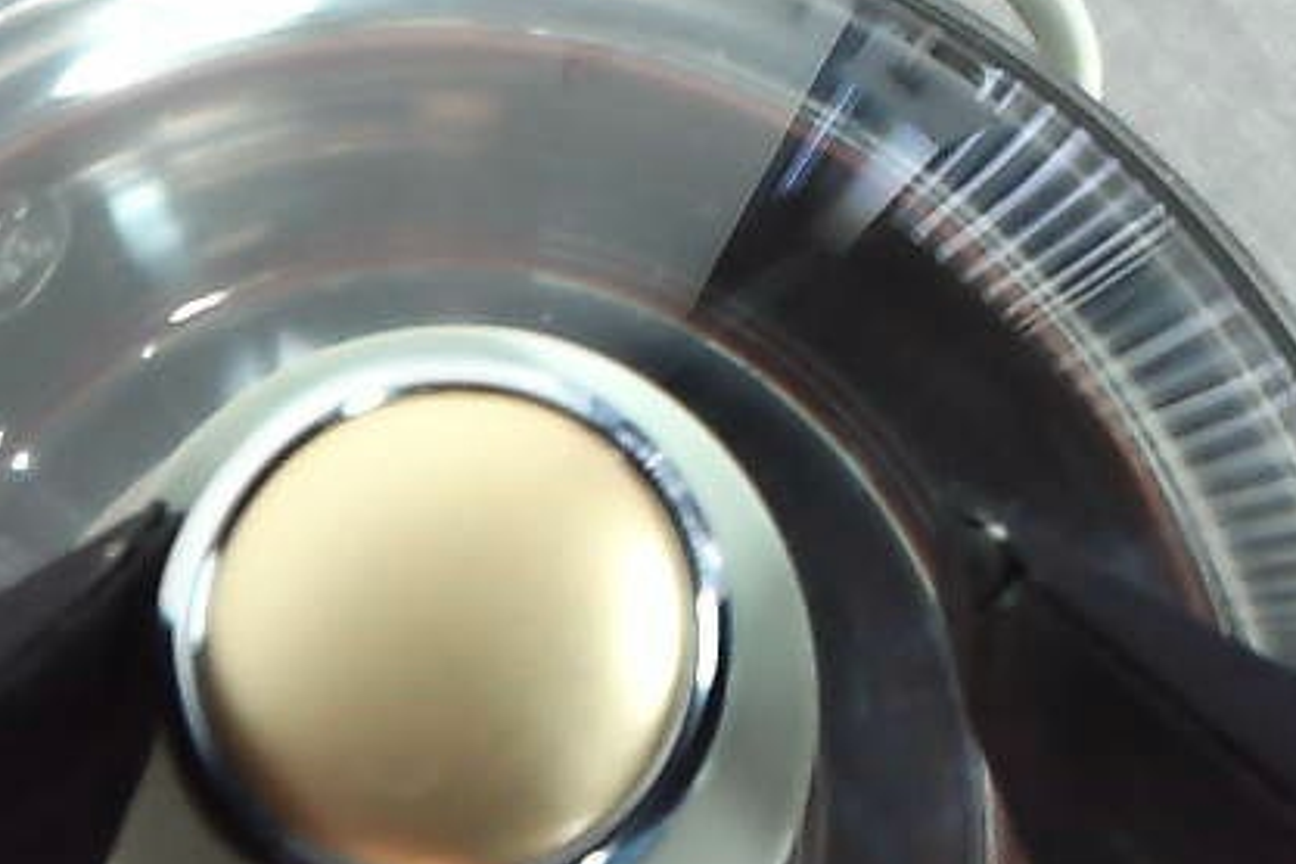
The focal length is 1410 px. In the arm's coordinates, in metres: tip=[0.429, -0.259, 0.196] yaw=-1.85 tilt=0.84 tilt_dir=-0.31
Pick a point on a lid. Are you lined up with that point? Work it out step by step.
Lid: at (73, 228)
Spot straight below the gripper: (559, 544)
Error right in the picture ~ -0.071 m
Error up in the picture ~ 0.066 m
Picture right, in the arm's axes = (cos(yaw), sin(yaw)) = (cos(-1.85), sin(-1.85)) = (-0.276, -0.961)
Picture up, in the arm's axes = (-sin(yaw), cos(yaw)) = (0.961, -0.276)
Move = error right * picture right + error up * picture up = -0.071 * (-0.276, -0.961) + 0.066 * (0.961, -0.276) = (0.083, 0.050) m
New position = tip + move = (0.429, -0.259) + (0.083, 0.050) = (0.512, -0.209) m
Distance to move = sqrt(0.083**2 + 0.050**2) = 0.097 m
Lined up (within 0.02 m)? 0.097 >= 0.02, so no
